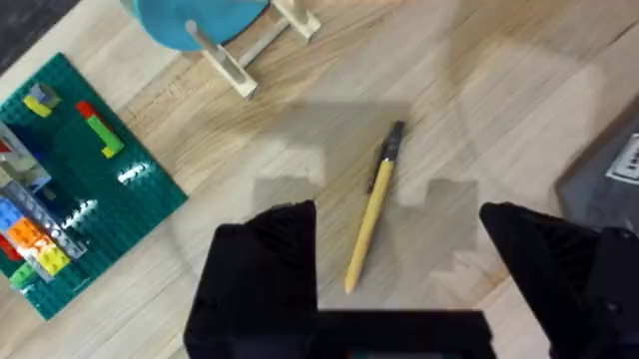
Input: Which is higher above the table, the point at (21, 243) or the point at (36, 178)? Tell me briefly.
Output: It's the point at (21, 243).
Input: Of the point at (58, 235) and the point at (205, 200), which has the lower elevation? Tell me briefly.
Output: It's the point at (205, 200).
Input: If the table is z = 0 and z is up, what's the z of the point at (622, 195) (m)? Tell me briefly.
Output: Its height is 0.046 m.
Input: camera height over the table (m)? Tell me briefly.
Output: It's 0.301 m up.
